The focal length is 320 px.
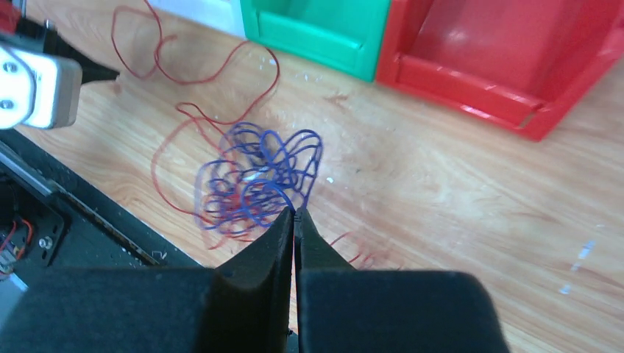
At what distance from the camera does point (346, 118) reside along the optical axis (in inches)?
10.90

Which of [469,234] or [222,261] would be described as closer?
[469,234]

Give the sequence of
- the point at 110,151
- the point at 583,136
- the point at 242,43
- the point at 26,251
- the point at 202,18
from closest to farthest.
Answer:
the point at 583,136
the point at 202,18
the point at 242,43
the point at 110,151
the point at 26,251

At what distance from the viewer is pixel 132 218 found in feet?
1.21

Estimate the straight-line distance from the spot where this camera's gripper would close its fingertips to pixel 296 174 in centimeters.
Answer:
14.1

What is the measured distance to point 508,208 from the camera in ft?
0.77

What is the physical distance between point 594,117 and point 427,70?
124mm

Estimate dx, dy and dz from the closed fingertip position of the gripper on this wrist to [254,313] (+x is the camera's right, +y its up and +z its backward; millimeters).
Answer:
(-2, -2, 101)

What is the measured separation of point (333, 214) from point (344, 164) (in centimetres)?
4.5

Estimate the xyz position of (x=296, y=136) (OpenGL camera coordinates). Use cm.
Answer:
(-1.2, 3.5, -29.1)

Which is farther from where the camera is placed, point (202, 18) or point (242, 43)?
point (242, 43)

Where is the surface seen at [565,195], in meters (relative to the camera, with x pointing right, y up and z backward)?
(0.184, -0.015, -0.224)

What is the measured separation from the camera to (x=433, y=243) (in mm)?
250

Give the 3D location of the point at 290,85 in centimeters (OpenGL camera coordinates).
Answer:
(-1.7, 8.3, -29.4)

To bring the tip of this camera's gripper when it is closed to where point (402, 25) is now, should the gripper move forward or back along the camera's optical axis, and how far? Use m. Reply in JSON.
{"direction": "forward", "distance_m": 0.051}

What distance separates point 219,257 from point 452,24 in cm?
29.2

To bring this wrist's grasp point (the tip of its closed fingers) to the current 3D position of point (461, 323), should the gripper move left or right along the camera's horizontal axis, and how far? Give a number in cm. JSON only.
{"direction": "right", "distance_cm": 2.1}

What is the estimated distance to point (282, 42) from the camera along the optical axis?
260 millimetres

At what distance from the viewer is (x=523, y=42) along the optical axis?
0.770 feet

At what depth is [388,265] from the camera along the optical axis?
0.855 ft

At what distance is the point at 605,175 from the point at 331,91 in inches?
8.29

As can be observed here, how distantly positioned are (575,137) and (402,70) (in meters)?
0.13

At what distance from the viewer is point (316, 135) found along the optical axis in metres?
0.28

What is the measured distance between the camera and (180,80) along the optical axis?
0.33m

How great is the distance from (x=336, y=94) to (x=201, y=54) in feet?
0.50

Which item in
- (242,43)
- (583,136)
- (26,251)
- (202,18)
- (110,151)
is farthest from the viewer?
(26,251)

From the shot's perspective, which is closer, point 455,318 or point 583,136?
point 455,318
